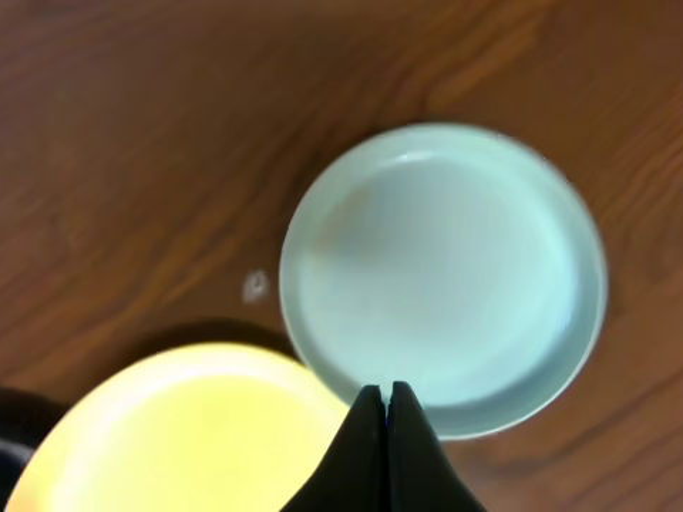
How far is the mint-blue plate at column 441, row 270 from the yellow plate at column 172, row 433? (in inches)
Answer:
7.4
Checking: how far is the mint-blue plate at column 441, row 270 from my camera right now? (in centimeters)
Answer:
28.7
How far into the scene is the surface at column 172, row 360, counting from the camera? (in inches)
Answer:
11.1
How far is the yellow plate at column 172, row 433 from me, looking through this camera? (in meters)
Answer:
0.280
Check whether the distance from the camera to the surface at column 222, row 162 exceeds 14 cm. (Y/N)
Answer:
Y
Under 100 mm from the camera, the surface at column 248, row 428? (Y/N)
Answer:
N
